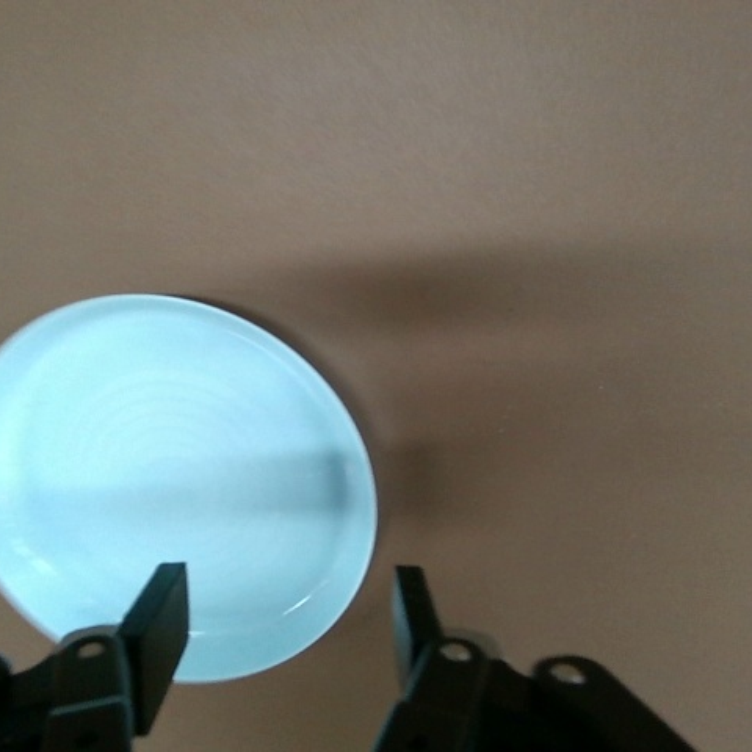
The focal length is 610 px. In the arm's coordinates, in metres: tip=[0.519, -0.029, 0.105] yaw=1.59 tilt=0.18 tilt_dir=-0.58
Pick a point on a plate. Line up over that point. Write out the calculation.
Plate: pixel (137, 431)
Going straight down, the gripper lands at: (331, 453)
Offset right in the picture: about -0.089 m
Offset up in the picture: about 0.007 m
Picture right, in the arm's axes = (cos(yaw), sin(yaw)) = (cos(1.59), sin(1.59)) = (-0.019, 1.000)
Picture up, in the arm's axes = (-sin(yaw), cos(yaw)) = (-1.000, -0.019)
Move = offset right * picture right + offset up * picture up = -0.089 * (-0.019, 1.000) + 0.007 * (-1.000, -0.019) = (-0.005, -0.089) m
New position = tip + move = (0.519, -0.029) + (-0.005, -0.089) = (0.514, -0.118) m
Length of the move = sqrt((-0.005)^2 + (-0.089)^2) = 0.089 m
Lined up before the move (within 0.02 m)? 0.089 >= 0.02, so no
